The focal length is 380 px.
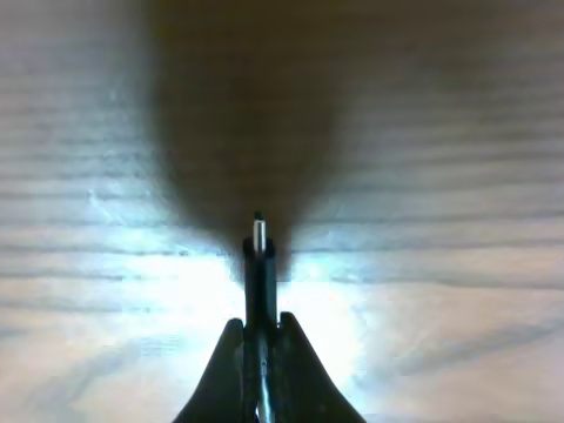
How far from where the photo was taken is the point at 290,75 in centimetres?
7.7

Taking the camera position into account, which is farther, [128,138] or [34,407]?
[34,407]

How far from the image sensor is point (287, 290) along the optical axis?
0.104m

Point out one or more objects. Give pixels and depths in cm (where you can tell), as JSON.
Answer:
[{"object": "long thin black charger cable", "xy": [259, 249]}, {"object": "brown wood-grain desk", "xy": [18, 176], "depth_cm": 8.3}]

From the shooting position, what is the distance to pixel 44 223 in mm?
90

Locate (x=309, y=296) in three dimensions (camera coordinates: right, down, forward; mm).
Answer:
(7, 23, 106)

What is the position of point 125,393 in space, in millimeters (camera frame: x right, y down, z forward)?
(-52, 60, 121)

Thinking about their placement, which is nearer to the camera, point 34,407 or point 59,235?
point 59,235

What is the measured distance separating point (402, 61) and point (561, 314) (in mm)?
89

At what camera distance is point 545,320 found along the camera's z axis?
0.115 m

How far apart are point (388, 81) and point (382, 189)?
0.081 feet

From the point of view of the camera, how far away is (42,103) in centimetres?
7.6

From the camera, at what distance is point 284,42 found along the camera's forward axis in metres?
0.074

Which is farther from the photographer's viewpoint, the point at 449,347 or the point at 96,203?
the point at 449,347

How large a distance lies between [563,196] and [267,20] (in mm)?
80

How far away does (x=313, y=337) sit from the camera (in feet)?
0.373

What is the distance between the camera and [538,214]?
9.8cm

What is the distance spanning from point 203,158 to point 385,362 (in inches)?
3.32
